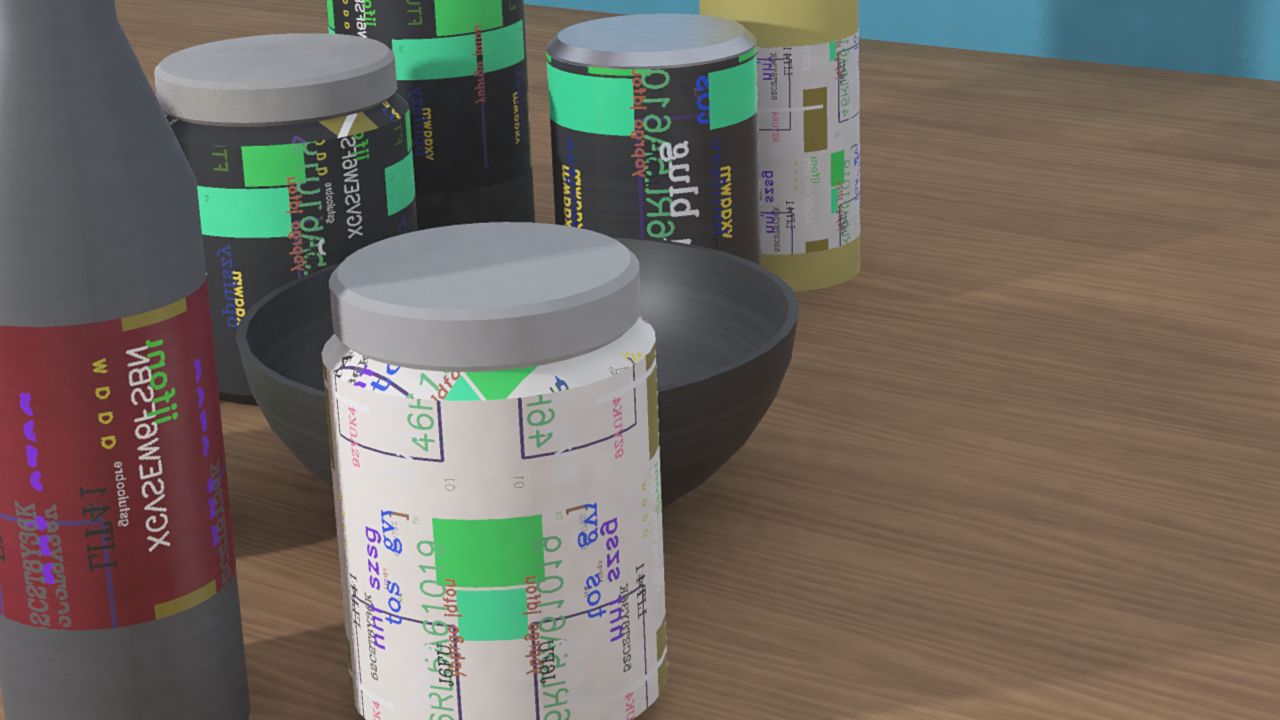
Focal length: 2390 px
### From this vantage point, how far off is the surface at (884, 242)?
970 millimetres

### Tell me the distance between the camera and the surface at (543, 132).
1166 millimetres

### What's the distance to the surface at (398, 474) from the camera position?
549 millimetres

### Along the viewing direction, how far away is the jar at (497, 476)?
544 millimetres

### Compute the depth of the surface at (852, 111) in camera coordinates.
906 millimetres

